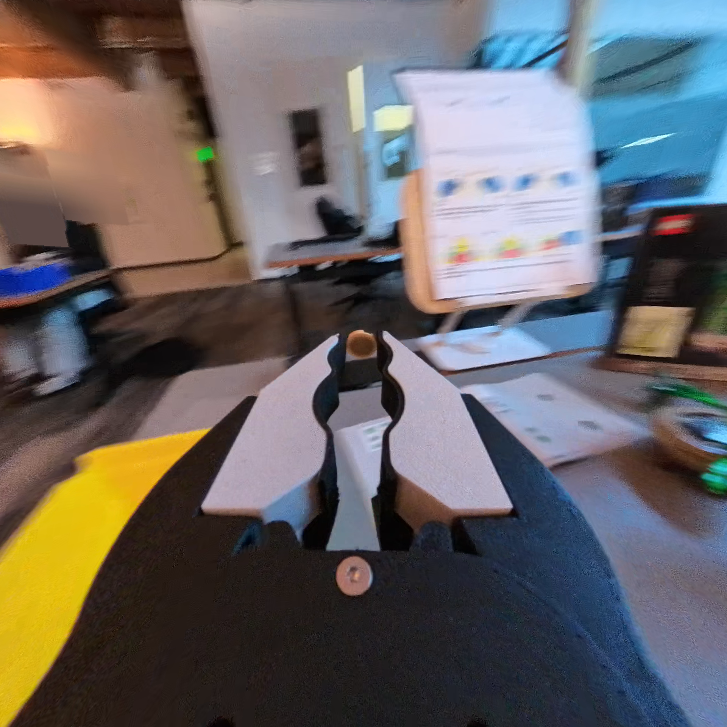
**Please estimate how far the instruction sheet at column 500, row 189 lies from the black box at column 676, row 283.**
roughly 0.302m

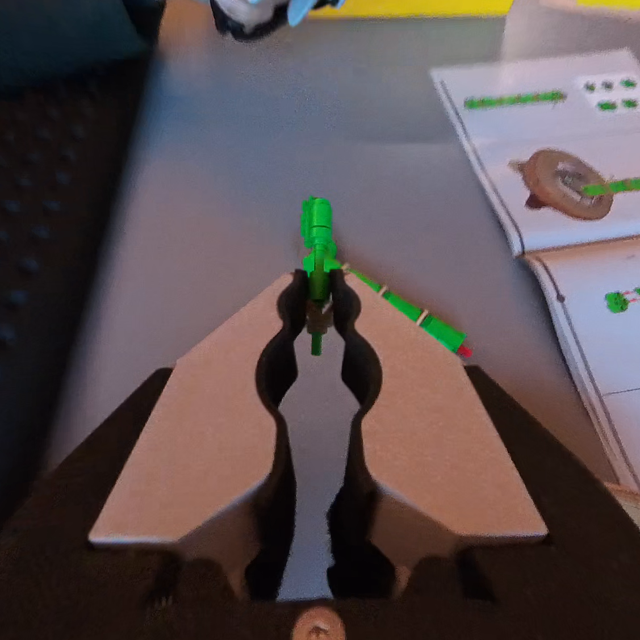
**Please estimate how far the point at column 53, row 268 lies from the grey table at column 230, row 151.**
roughly 0.146m

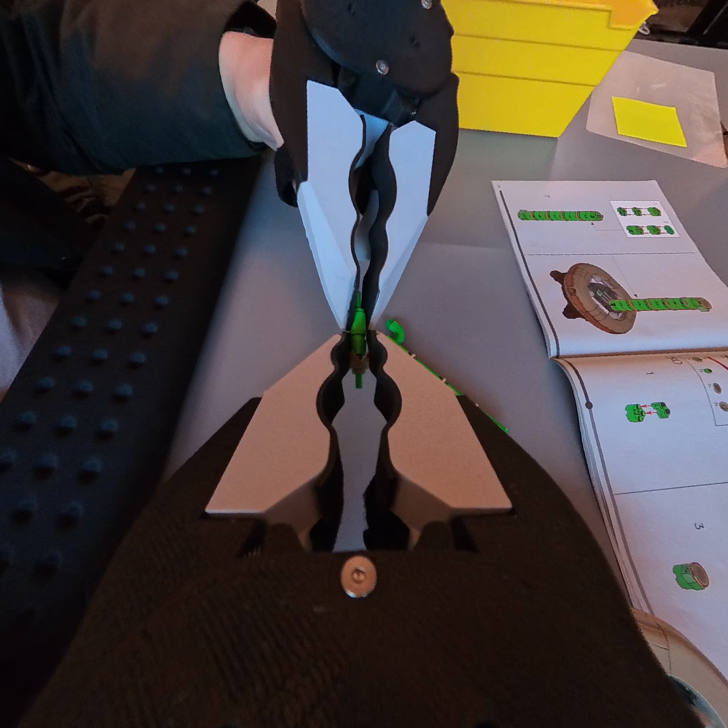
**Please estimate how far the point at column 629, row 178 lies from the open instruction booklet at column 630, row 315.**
roughly 0.183m

